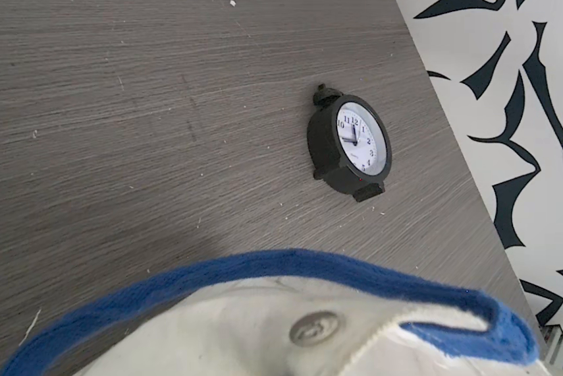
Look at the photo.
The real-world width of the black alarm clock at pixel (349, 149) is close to 107 mm.
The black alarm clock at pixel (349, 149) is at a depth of 486 mm.
